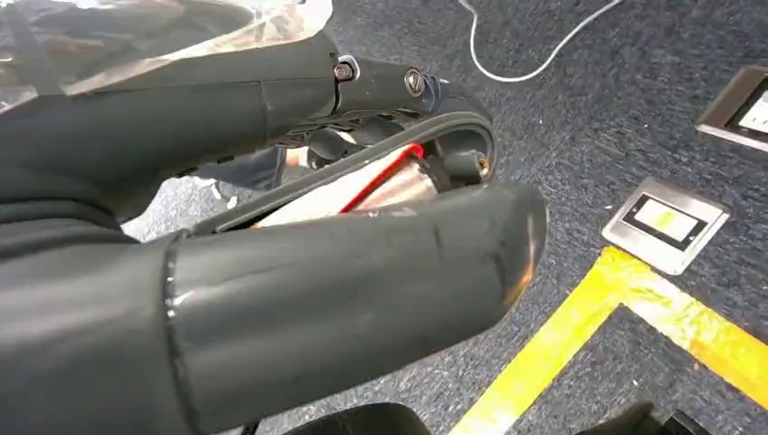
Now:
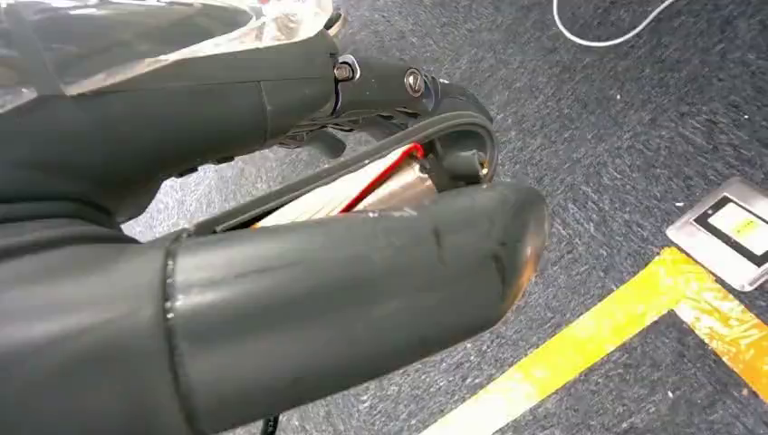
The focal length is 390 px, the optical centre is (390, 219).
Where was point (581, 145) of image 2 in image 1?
[517, 168]
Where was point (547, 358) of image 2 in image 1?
[520, 371]
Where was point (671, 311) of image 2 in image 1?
[621, 304]
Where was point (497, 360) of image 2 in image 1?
[474, 382]
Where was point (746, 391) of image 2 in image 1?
[697, 365]
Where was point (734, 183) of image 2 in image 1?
[649, 182]
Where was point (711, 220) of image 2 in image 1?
[637, 217]
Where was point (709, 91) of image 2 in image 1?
[613, 108]
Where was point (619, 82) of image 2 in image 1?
[539, 109]
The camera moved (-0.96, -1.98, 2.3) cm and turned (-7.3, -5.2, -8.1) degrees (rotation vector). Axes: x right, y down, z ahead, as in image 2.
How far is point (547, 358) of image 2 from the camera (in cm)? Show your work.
Match in image 1: (520, 371)
Lens distortion: small
With the camera's turn undone = (520, 371) rotated by (7.3, 5.2, 8.1) degrees = (535, 339)
Shift in y = 339 - 358 = -19 px
Pixels from centre = 339 - 219 = 120 px
Depth = (focal length * move down - pixels from centre * move ahead) / shift = (390 * (-1.98) - 120 * 2.3) / (-19) = (-772.2 - 276) / (-19) = -1048.2 / (-19) = 55.2 cm
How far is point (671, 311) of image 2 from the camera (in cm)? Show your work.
Match in image 1: (621, 304)
Lens distortion: small
With the camera's turn undone = (621, 304) rotated by (7.3, 5.2, 8.1) degrees = (653, 292)
Shift in y = 292 - 311 = -19 px
Pixels from centre = 292 - 219 = 73 px
Depth = (focal length * move down - pixels from centre * move ahead) / shift = (390 * (-1.98) - 73 * 2.3) / (-19) = (-772.2 - 167.9) / (-19) = -940.1 / (-19) = 49.5 cm
